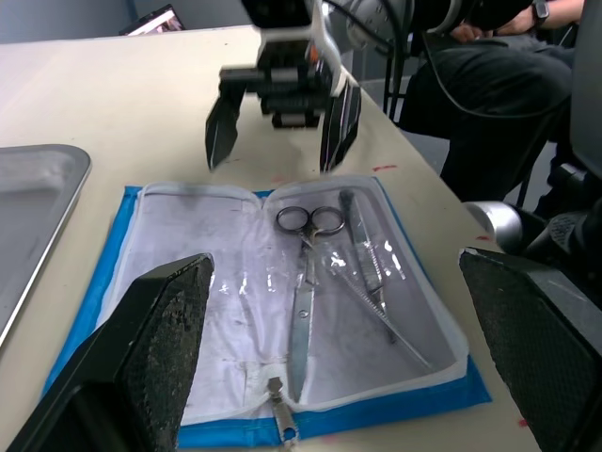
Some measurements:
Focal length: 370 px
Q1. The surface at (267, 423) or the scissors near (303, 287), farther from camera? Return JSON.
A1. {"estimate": "scissors near (303, 287)"}

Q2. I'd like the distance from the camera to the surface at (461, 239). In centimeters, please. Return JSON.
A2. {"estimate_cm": 22.2}

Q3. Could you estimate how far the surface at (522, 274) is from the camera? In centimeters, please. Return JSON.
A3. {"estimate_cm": 7.2}

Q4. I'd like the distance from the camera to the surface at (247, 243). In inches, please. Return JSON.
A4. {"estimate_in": 8.7}

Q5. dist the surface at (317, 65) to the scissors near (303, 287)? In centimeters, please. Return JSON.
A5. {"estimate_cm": 14.6}

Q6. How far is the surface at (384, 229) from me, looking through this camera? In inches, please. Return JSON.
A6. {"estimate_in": 8.8}

